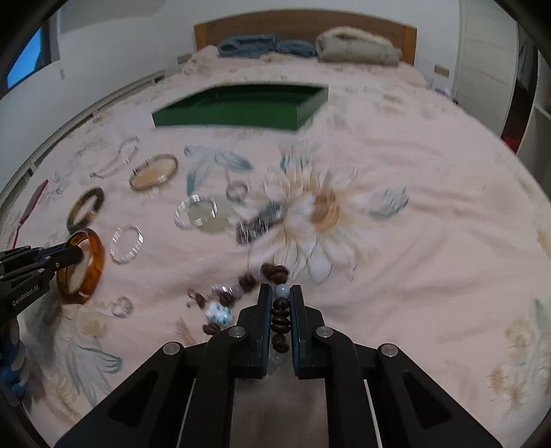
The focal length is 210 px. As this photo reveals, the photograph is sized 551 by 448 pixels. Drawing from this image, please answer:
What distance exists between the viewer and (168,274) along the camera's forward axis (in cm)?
13.6

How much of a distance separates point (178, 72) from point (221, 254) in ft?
5.230

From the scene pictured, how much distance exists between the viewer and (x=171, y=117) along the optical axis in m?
0.303

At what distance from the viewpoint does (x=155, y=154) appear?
257mm

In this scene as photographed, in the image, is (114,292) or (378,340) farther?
(114,292)

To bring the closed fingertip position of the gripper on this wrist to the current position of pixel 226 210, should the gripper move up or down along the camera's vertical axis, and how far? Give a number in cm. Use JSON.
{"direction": "up", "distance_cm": 5.7}

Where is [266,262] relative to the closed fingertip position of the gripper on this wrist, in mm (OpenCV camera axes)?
(-11, -19, 11)

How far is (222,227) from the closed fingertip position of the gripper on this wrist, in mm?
71

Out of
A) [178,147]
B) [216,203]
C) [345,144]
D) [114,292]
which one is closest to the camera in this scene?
[114,292]

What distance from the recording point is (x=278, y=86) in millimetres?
396

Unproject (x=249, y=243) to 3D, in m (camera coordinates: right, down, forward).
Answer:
(-0.022, 0.006, 0.151)

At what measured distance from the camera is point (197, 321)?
0.117 m

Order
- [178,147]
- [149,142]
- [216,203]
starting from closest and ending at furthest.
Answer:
[216,203], [178,147], [149,142]

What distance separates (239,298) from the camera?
12.6cm

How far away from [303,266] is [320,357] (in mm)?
75

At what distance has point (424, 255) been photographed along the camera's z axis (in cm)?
13.4

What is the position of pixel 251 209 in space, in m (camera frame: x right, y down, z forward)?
(-0.024, -0.021, 0.173)

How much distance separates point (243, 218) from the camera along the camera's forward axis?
16.7cm

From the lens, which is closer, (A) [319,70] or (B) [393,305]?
(B) [393,305]

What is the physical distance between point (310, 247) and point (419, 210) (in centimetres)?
11.0

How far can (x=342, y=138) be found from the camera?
0.246 m

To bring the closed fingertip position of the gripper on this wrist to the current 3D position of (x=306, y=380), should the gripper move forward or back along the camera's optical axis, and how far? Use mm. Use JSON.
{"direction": "back", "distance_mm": 34}

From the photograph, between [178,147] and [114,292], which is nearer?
[114,292]

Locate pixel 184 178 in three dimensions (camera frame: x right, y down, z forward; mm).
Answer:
(-104, -61, 208)

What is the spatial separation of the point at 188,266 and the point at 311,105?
0.970 ft

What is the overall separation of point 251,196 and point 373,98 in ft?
1.435

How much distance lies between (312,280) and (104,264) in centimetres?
18.0
